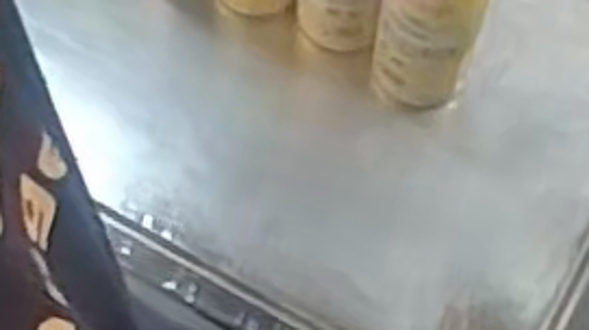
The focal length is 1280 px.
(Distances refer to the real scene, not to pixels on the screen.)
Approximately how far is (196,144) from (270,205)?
0.067m

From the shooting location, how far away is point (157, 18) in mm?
926

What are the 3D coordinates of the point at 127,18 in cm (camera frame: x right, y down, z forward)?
(-12.0, -10.5, 91.6)

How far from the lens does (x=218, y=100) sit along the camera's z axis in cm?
91.0

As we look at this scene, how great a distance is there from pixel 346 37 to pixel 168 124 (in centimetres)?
13.9

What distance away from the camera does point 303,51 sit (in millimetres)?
937

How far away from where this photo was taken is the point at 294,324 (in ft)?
2.765

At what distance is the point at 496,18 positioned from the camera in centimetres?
93.4

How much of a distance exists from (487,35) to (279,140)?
171 mm

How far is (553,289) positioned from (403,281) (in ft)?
0.325

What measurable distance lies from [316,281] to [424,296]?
0.239 feet

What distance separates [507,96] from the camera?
91.8cm

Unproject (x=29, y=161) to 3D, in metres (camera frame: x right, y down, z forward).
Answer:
(-0.071, -0.001, 0.343)

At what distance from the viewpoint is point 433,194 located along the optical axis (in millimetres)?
894

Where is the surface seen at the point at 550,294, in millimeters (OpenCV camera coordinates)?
(170, 85, 856)

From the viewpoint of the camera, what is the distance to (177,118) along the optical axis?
35.31 inches

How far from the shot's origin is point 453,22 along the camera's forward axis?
30.55 inches

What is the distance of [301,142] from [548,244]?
0.184 meters
